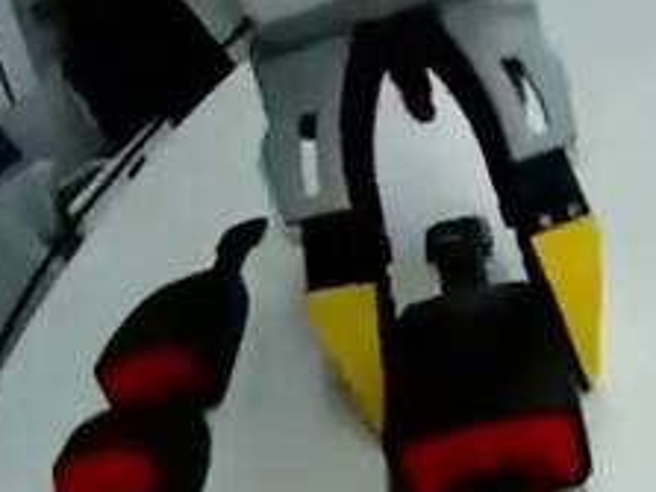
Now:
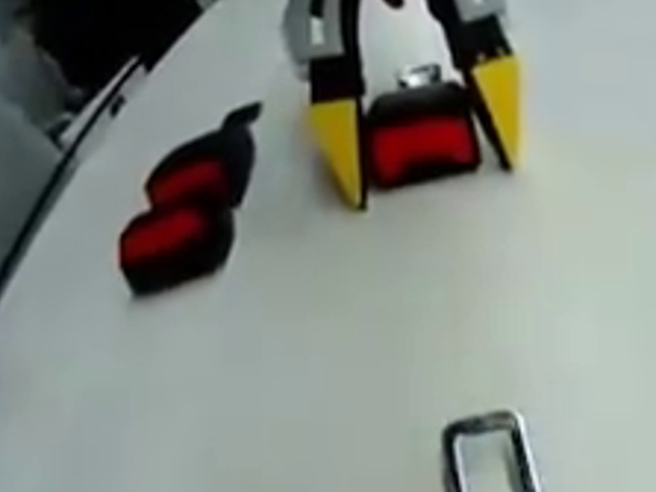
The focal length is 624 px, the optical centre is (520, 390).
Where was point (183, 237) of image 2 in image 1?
out of view
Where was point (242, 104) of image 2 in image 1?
[245, 219]
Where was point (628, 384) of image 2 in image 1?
out of view
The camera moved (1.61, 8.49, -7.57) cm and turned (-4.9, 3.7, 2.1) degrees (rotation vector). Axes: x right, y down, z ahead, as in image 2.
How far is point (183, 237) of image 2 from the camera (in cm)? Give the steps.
Match in image 1: out of view, so can't triangulate
Depth by eye ≈ 23.3 cm
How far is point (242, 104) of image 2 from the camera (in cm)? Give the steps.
Match in image 1: (245, 219)
Lens distortion: too large to triangulate
Depth by eye ≈ 39.7 cm
